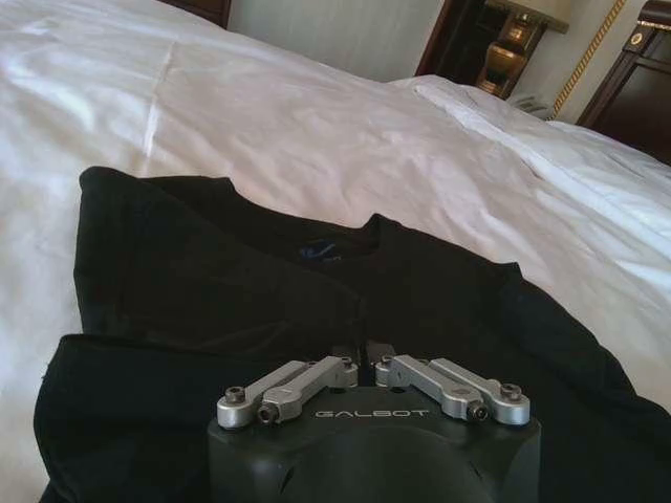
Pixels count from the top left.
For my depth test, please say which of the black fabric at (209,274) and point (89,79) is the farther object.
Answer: My answer is point (89,79).
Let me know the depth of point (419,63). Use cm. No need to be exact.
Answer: Point (419,63) sits about 335 cm away.
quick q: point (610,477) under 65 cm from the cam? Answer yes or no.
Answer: yes
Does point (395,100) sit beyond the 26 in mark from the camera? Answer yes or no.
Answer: yes
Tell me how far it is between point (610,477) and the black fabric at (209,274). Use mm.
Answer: I'd say 289 mm.
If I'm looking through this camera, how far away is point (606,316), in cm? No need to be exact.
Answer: The camera is 48 cm from point (606,316).
